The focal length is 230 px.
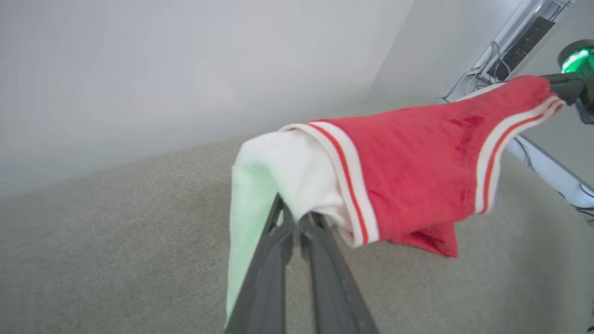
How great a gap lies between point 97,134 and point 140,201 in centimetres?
14.7

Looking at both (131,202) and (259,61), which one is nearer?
(131,202)

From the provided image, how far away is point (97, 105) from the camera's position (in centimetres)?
29.3

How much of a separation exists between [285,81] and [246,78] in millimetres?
79

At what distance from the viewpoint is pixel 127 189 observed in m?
0.267

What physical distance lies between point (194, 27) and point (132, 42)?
74mm

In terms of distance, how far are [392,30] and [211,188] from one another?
482 millimetres

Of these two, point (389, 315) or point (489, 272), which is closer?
point (389, 315)

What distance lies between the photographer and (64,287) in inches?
7.46

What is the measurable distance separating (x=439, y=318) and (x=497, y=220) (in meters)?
0.206

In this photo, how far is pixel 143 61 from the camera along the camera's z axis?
0.941 ft

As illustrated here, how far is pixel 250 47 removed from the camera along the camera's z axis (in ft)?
1.142

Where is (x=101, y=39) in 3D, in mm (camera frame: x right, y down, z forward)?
(-218, -137, 248)

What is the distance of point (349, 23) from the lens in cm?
41.0

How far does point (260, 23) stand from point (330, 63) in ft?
0.566

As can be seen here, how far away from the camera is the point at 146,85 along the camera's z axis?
12.18 inches

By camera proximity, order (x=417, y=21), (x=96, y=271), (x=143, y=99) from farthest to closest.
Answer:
(x=417, y=21)
(x=143, y=99)
(x=96, y=271)

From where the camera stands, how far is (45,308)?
177mm

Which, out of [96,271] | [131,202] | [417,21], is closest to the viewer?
[96,271]

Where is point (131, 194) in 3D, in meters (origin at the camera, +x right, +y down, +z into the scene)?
(-0.191, 0.040, 0.263)

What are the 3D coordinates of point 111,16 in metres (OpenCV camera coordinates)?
(-0.200, -0.158, 0.239)

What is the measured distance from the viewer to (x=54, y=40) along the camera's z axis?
0.741ft

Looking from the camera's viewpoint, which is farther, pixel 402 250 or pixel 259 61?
pixel 259 61
